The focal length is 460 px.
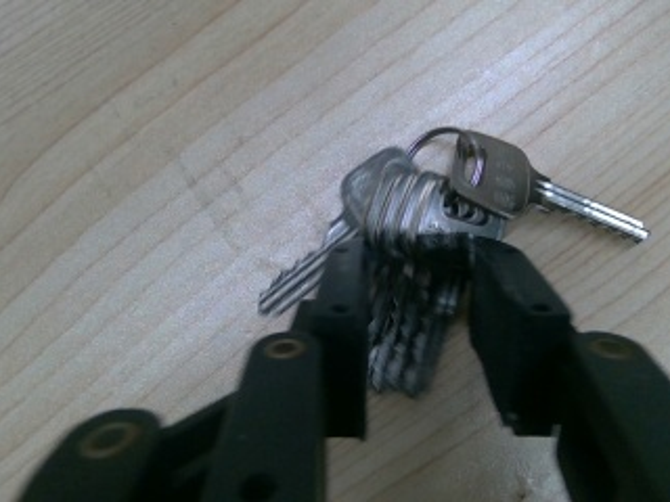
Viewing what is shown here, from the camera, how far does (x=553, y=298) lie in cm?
7.1

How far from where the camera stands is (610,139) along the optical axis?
107mm

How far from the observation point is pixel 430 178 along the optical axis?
0.09m

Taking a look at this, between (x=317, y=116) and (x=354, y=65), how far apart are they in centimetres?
1.6

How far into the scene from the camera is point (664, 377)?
0.193 feet

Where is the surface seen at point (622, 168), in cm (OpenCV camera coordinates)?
(7.1, -2.1, 10.6)

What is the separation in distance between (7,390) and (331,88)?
11.0 cm

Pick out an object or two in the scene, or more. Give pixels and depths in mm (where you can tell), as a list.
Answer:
- wooden table [88, 157]: 120 mm
- ring [438, 132]

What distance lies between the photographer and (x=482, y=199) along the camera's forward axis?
0.282ft

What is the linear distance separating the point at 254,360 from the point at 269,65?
0.08 metres

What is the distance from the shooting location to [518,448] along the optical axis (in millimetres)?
106

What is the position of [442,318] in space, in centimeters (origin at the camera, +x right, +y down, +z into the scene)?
(2.2, 1.4, 9.1)

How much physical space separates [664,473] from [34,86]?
5.92 inches

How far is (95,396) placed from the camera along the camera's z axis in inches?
4.61

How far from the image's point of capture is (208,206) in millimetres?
116
